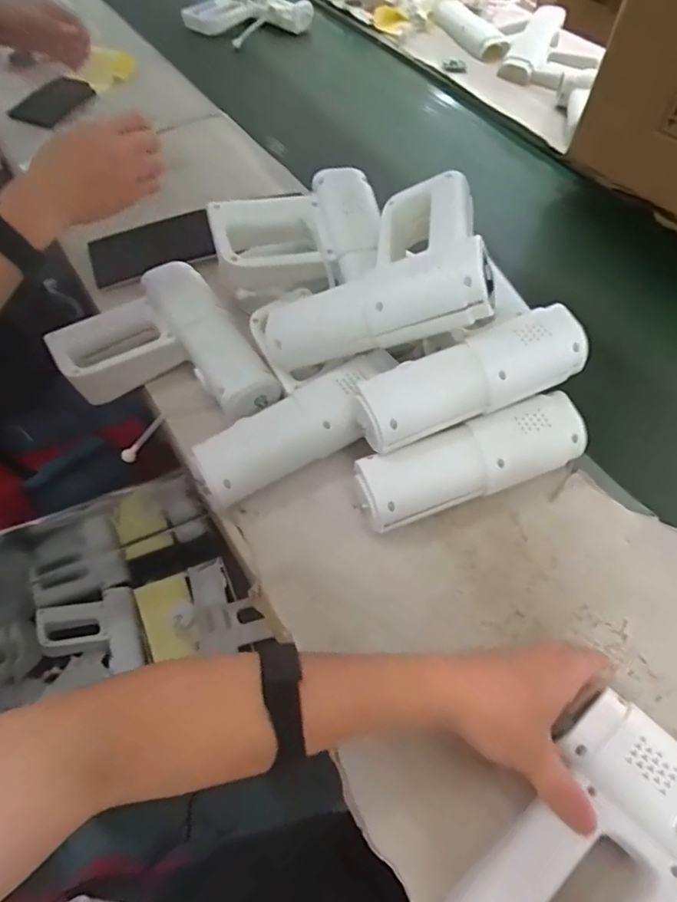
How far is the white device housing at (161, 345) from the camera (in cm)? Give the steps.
Opposite edges: (147, 271), (241, 418)
Physical size: about 18.5 cm
Size in pixels = sqrt((241 - 147)^2 + (418 - 271)^2) = 174 px
Focal length: about 550 px
Depth = focal length * physical size / size in pixels = 550 * 18.5 / 174 = 58.5 cm
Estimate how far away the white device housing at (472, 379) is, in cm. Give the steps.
Opposite edges: (360, 426), (584, 332)
Physical size: about 21.7 cm
Size in pixels = sqrt((584 - 360)^2 + (426 - 332)^2) = 243 px
Depth = focal length * physical size / size in pixels = 550 * 21.7 / 243 = 49.1 cm
